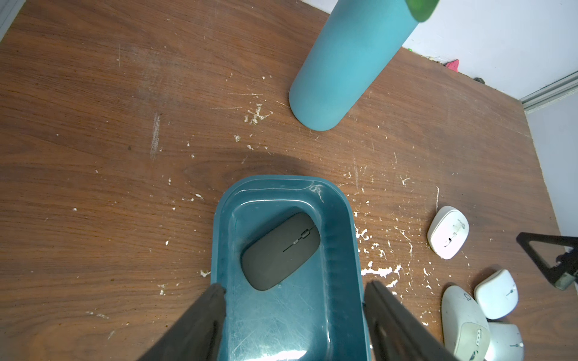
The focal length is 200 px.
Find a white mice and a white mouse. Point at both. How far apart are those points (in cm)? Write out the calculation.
White mice: pixel (496, 290), depth ≈ 36.5 cm
White mouse: pixel (448, 231), depth ≈ 35.6 cm
Difference in the image plane ≈ 14.0 cm
Depth difference = 36.5 − 35.6 = 0.9 cm
Distance = √(difference in the image plane² + depth difference²) = √(14.0² + 0.9²) = 14.0 cm
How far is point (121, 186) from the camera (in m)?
0.238
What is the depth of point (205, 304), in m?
0.078
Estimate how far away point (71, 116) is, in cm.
24.0
